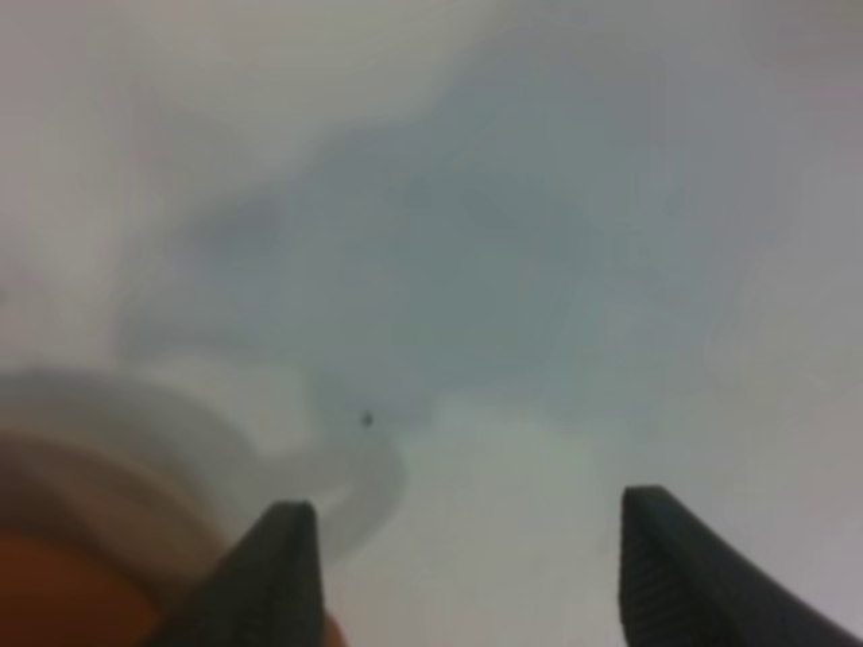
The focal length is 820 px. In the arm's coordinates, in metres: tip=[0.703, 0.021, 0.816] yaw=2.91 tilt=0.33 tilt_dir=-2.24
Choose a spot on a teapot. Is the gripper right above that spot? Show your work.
Teapot: pixel (54, 593)
Where the gripper would land: (400, 441)
Error right in the picture ≈ -0.069 m
Error up in the picture ≈ -0.027 m
Picture right, in the arm's axes = (cos(yaw), sin(yaw)) = (cos(2.91), sin(2.91)) = (-0.973, 0.230)
Picture up, in the arm's axes = (-sin(yaw), cos(yaw)) = (-0.230, -0.973)
Move = error right · picture right + error up · picture up = -0.069 · (-0.973, 0.230) + (-0.027) · (-0.230, -0.973) = (0.073, 0.010) m
New position = tip + move = (0.703, 0.021) + (0.073, 0.010) = (0.776, 0.031) m
Length of the move = √(0.073² + 0.010²) = 0.074 m
Lined up (within 0.02 m)? 0.074 ≥ 0.02, so no
